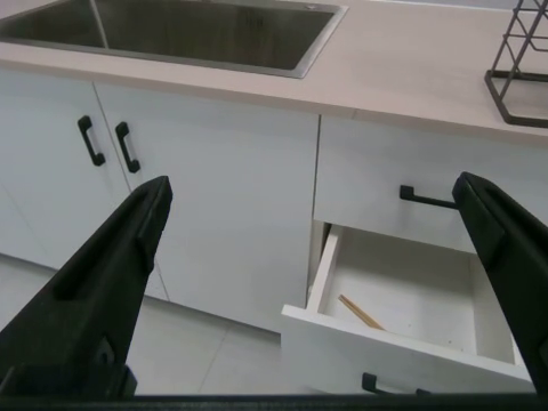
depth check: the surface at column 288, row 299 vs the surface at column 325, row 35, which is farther the surface at column 288, row 299
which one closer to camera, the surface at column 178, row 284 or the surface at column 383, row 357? the surface at column 383, row 357
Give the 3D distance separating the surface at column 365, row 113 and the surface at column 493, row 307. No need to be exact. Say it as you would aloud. forty-three centimetres
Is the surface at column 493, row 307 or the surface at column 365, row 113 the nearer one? the surface at column 365, row 113
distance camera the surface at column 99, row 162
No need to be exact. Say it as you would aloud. seventy-two centimetres
